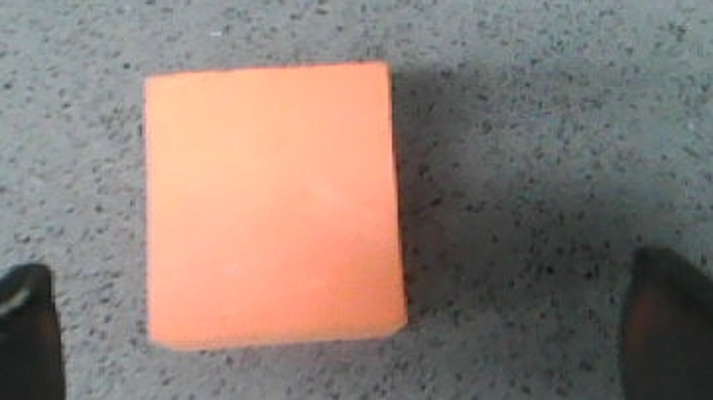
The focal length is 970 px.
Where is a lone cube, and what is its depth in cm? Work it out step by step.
Pixel: (276, 205)
Endpoints: (261, 68), (279, 343)
Apparent size = √((279 - 261)² + (343 - 68)²) = 276 px
Actual size ≈ 6.4 cm
Depth = focal length · actual size / apparent size = 970 · 6.4 / 276 = 22.5 cm
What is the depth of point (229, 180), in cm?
22.6
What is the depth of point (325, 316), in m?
0.218
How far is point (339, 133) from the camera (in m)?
0.232
